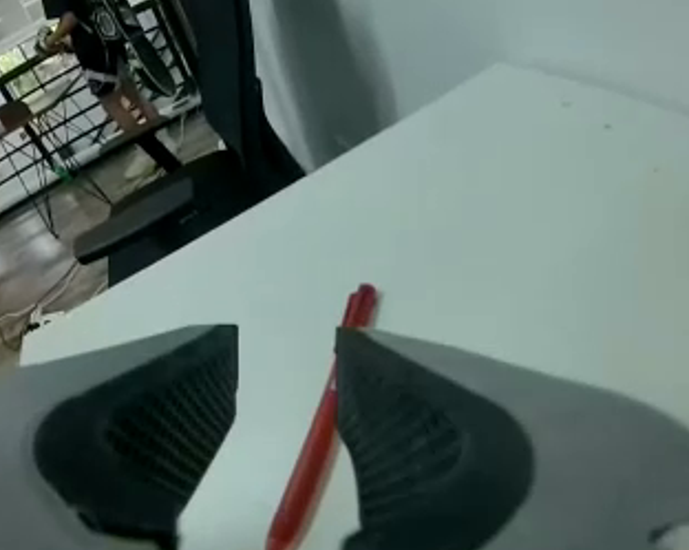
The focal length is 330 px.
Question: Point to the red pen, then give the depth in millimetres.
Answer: (316, 438), 178 millimetres

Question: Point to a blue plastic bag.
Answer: I can't spot any blue plastic bag.

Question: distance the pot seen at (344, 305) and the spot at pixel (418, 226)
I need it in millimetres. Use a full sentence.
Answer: The camera can't see the pot from here.

